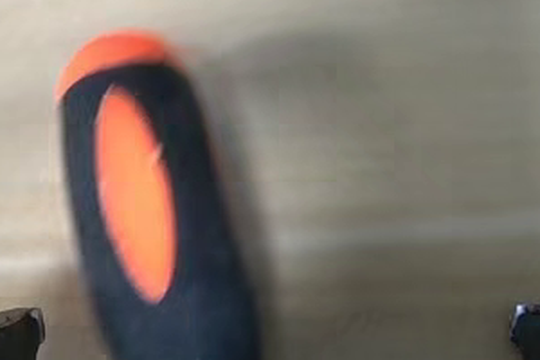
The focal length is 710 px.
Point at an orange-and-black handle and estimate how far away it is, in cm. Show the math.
Position in the image: (171, 290)
Edges: (106, 342), (255, 301)
Span in the image = sqrt((255 - 106)^2 + (342 - 301)^2) = 155 px
Physical span: about 2.2 cm
Distance = focal length * physical span / span in the image = 710 * 2.2 / 155 = 10.1 cm
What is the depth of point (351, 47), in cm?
12.6
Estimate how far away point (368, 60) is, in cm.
12.5
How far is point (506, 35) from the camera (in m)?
0.123
